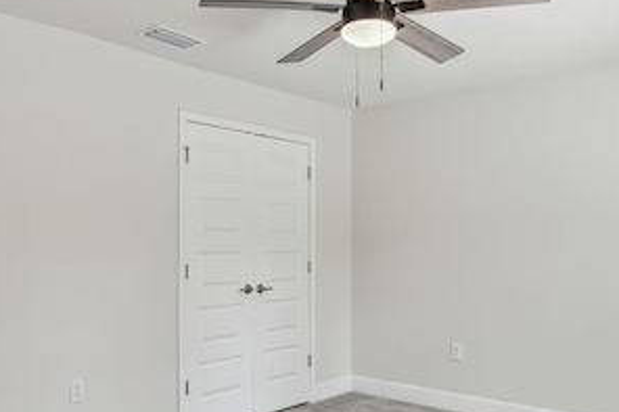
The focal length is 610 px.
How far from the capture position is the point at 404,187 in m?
5.16

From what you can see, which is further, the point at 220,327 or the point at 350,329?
the point at 350,329

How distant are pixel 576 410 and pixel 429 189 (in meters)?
1.94

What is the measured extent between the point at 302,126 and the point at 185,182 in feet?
4.32

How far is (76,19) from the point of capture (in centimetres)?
331

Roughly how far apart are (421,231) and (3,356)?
3.22 meters

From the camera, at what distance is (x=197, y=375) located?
4.10m

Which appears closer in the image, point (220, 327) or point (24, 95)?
point (24, 95)

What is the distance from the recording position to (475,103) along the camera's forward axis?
4.77 m

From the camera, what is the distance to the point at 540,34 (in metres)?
3.58

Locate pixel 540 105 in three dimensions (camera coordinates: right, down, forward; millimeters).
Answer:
(1624, -694, 4449)

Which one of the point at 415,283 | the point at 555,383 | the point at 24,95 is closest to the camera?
the point at 24,95

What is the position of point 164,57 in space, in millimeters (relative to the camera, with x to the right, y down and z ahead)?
(-931, -933, 3950)

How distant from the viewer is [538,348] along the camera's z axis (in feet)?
14.3

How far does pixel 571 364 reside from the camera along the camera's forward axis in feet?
13.8

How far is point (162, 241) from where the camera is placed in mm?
3931

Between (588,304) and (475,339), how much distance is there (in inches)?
34.2

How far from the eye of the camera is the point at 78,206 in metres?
3.49

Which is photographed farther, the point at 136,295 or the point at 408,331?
the point at 408,331

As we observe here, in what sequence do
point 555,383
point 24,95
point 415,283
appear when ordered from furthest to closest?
point 415,283, point 555,383, point 24,95

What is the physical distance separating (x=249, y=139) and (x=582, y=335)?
2704 millimetres

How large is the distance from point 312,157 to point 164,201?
1.55m

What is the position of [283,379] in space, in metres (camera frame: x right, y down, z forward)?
(-0.21, 1.38, 4.76)
